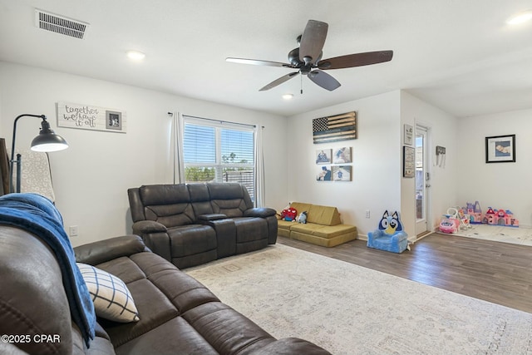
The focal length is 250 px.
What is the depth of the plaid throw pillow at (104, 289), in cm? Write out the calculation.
Opposite edges: (76, 263), (139, 319)
True size ≈ 40.1 cm
Size in pixels = √((139 − 76)² + (319 − 263)²) = 84 px
Distance = focal length × true size ÷ size in pixels = 250 × 40.1 ÷ 84 = 119.3 cm
